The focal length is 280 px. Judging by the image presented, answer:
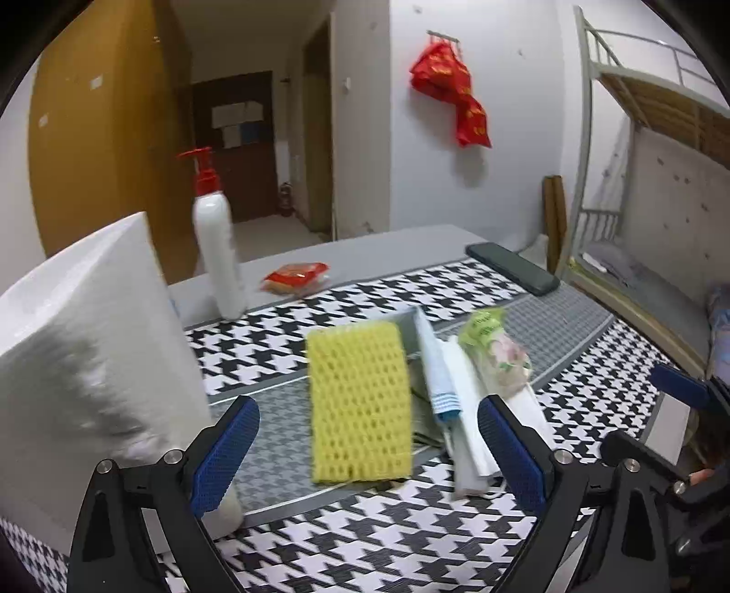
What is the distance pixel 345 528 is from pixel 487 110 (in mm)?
1814

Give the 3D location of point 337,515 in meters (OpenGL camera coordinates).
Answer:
(-0.018, -0.122, -0.142)

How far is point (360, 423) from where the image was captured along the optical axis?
174 mm

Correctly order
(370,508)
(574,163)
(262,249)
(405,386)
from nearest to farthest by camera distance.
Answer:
(370,508), (405,386), (574,163), (262,249)

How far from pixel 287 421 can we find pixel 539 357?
24.7 cm

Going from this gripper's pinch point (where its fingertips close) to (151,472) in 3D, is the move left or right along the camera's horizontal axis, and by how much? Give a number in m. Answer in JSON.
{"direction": "left", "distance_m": 0.061}

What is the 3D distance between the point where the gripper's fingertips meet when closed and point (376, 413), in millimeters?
55

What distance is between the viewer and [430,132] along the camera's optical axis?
114.7 cm

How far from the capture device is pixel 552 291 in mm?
355

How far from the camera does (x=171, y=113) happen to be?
4.742ft

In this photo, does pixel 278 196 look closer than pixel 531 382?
No

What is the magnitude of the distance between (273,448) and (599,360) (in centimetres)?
33.9

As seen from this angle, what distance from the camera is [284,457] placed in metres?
0.174

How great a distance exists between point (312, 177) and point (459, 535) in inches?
111.26

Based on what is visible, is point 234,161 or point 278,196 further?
point 278,196

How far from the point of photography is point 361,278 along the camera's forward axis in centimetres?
38.2

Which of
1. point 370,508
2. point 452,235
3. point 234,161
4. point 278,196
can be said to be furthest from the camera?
point 278,196

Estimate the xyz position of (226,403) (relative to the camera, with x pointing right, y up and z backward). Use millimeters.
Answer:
(-119, -73, -210)

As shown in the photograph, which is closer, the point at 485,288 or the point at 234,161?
the point at 485,288

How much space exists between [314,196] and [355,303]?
2.581 m

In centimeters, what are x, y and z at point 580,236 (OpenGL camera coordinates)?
(116.0, 44.4, -115.7)

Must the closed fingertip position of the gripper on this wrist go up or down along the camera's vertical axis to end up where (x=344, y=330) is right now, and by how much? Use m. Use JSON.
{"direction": "up", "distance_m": 0.025}

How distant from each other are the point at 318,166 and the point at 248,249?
1.051m

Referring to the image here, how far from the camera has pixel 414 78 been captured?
0.912m

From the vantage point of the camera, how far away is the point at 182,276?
5.748ft

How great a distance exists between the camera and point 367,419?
175 millimetres

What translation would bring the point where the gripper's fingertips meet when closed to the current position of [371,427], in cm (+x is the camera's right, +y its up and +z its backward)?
(0.3, -3.6, -4.1)
